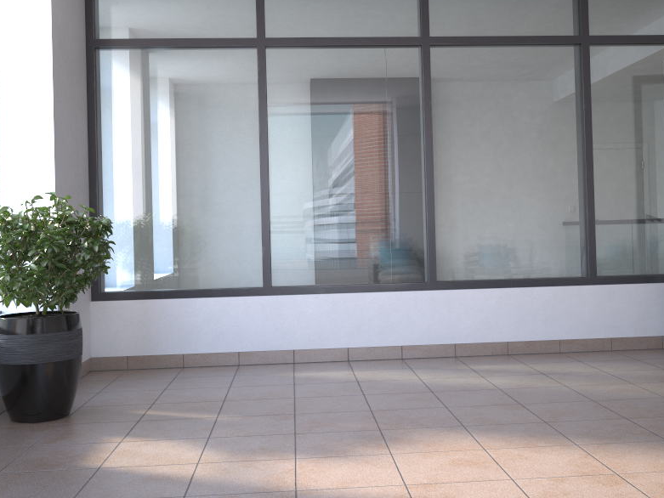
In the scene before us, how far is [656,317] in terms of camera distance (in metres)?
5.70

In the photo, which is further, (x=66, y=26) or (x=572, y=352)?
(x=572, y=352)

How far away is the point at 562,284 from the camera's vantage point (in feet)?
18.7

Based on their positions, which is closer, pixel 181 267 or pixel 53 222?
pixel 53 222

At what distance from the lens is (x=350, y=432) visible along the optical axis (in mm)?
3561

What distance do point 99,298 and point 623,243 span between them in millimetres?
3949

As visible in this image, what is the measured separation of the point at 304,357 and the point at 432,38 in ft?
8.41

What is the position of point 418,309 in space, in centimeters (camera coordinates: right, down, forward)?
(64, 45, 561)

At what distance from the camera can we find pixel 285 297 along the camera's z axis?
5.55m

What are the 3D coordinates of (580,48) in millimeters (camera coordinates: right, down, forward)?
(1906, -1543, 5706)

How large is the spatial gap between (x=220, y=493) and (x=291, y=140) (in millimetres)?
3305

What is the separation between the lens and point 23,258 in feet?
13.0

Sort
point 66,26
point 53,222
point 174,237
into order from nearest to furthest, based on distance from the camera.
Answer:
1. point 53,222
2. point 66,26
3. point 174,237

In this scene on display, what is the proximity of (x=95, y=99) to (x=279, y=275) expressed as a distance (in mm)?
1856

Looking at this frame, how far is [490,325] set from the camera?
5.63 metres

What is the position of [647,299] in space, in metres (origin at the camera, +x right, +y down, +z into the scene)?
(2.40, 0.38, 5.70)

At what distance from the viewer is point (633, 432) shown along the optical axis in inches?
134

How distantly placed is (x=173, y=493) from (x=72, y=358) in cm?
149

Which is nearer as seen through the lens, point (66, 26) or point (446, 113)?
point (66, 26)

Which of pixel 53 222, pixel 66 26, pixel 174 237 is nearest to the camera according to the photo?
pixel 53 222

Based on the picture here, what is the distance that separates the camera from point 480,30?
18.6 feet

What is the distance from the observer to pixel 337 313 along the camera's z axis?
557cm

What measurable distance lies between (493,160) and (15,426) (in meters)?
3.70
